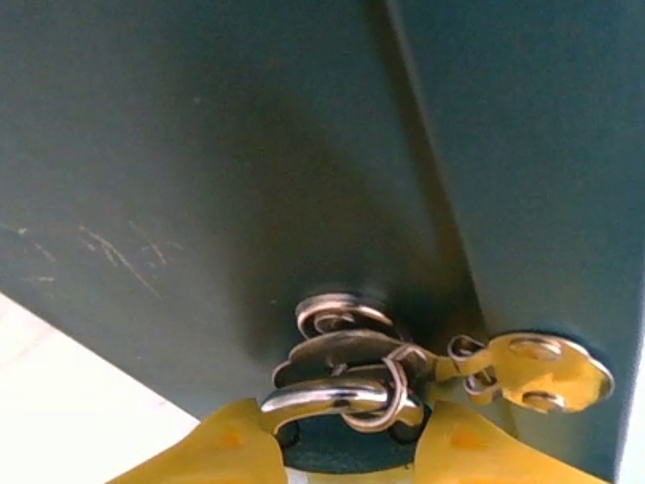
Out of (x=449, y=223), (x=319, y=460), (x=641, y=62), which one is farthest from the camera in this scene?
(x=319, y=460)

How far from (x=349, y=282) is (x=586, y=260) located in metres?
0.028

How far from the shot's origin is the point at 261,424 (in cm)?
8.4

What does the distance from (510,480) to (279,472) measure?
0.026 metres

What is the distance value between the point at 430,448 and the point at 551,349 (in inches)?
0.76

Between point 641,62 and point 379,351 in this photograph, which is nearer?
point 641,62

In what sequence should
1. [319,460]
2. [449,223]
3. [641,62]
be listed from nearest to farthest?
1. [641,62]
2. [449,223]
3. [319,460]

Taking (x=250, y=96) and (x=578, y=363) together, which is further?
(x=578, y=363)

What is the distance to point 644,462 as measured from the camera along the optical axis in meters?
0.579

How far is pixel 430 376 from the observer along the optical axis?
8.6cm

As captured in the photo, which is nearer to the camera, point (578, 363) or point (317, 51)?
point (317, 51)

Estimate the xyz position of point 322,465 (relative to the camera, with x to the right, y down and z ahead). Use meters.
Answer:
(0.000, 0.030, 0.086)

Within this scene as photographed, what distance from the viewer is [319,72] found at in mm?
49

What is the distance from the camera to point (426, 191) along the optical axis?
60 mm

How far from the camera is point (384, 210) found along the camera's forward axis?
0.063m

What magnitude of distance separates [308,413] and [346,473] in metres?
0.015

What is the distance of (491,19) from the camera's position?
4.1 cm

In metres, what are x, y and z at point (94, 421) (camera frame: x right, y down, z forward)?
(-0.052, 0.041, 0.146)

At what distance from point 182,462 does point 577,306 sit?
1.93 inches

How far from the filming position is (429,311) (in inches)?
3.08

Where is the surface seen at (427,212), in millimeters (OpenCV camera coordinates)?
(11, -3, 63)

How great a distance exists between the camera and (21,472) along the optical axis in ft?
0.431
